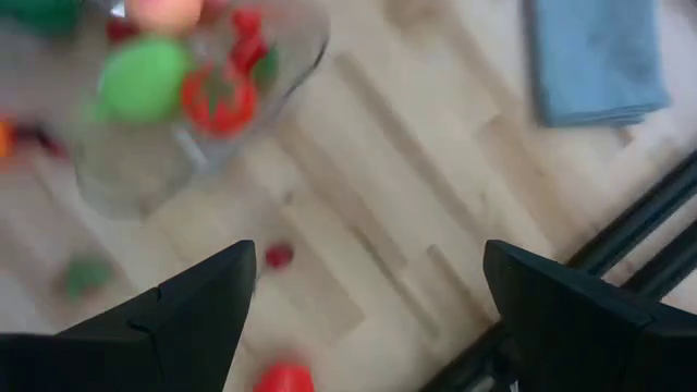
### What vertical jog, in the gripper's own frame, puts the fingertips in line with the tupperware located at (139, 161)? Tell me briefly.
It's 2.1 cm down.

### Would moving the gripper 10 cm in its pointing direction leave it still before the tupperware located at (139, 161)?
yes

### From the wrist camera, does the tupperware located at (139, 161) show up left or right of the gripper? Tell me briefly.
The answer is left.

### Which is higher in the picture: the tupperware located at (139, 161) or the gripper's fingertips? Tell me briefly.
In the picture, the tupperware located at (139, 161) appears higher than the gripper's fingertips.

